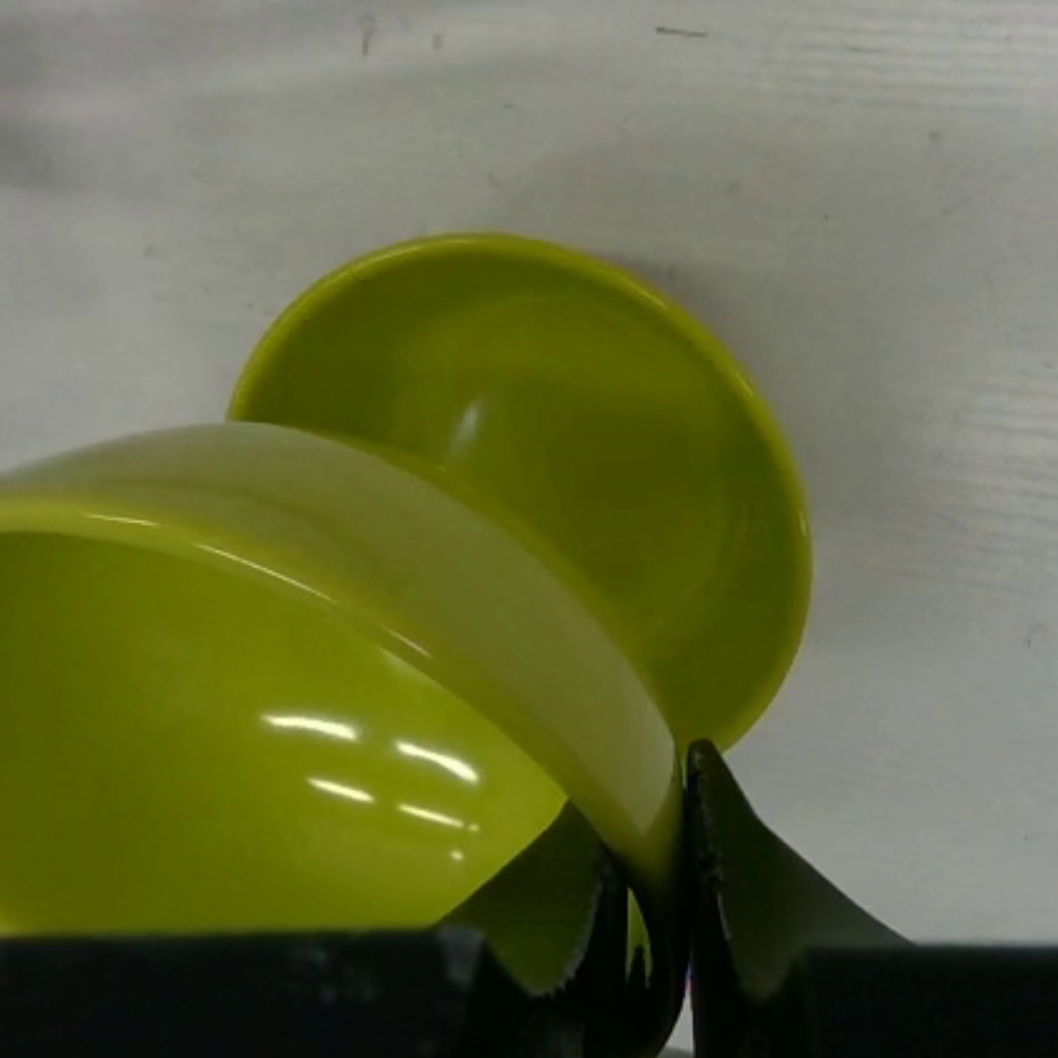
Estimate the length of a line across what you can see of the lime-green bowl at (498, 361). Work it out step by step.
Actual size ≈ 10.4 cm
Edges: (332, 272), (804, 614)
Apparent size = √((804 - 332)² + (614 - 272)²) = 583 px
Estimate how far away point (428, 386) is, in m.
0.203
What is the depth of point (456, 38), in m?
0.188
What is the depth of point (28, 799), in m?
0.143
